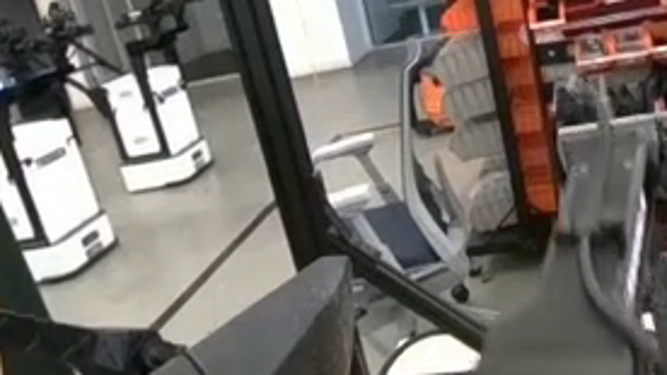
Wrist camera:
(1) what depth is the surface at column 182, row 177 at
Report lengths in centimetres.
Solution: 546.4
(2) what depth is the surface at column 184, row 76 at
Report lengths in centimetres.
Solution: 562.4
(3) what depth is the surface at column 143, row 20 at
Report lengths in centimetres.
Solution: 512.8
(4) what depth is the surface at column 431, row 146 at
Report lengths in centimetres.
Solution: 343.8
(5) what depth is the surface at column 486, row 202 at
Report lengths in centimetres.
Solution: 296.3
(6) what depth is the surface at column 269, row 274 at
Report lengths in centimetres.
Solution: 360.9
